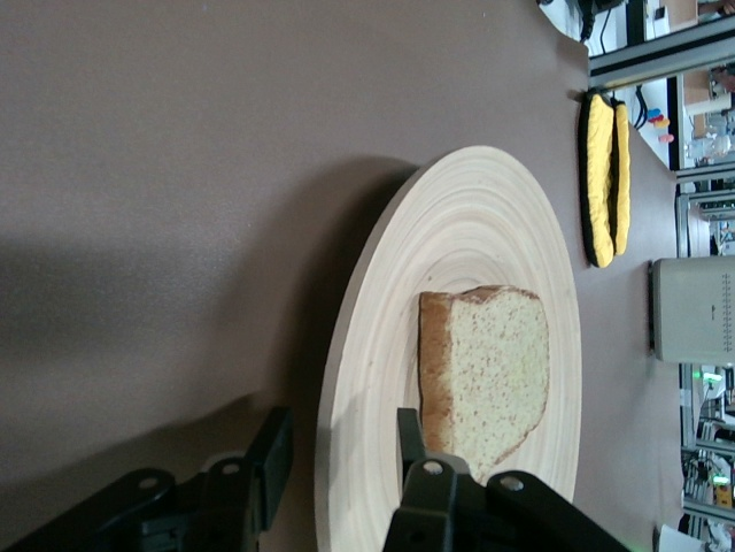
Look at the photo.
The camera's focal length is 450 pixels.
**Question:** How far is it from the bread @ <494, 368> over to the plate @ <459, 219> in inches? Roughly is fine. Say it as you would aloud.
**Answer:** four inches

**Question:** How far is it from the spot at <583, 89> over to the spot at <427, 314> in inches? Roughly is fine. Say it as you would aloud.
**Answer:** twenty inches

**Question:** How far is it from the spot at <594, 27> over to the spot at <443, 358> in inches? Roughly is fine. Say it as you would aloud.
**Answer:** twenty-five inches

**Question:** How far is it from the spot at <331, 514> over to the spot at <281, 171> in inches? Roughly is fine. Say it as you would aloud.
**Answer:** five inches

